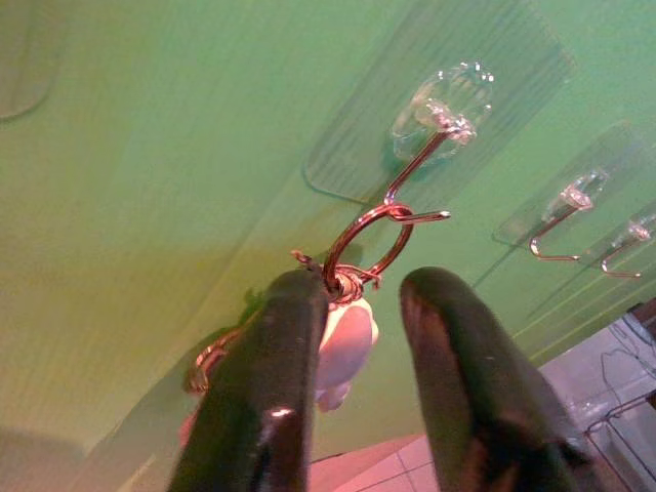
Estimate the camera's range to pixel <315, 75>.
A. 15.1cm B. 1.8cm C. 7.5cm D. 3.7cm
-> C
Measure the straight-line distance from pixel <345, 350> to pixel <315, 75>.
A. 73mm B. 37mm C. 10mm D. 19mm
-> A
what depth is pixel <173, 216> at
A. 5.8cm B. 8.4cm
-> B
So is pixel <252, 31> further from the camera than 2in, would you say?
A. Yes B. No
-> A
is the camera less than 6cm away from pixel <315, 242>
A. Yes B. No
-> B
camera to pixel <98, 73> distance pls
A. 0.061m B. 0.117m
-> A
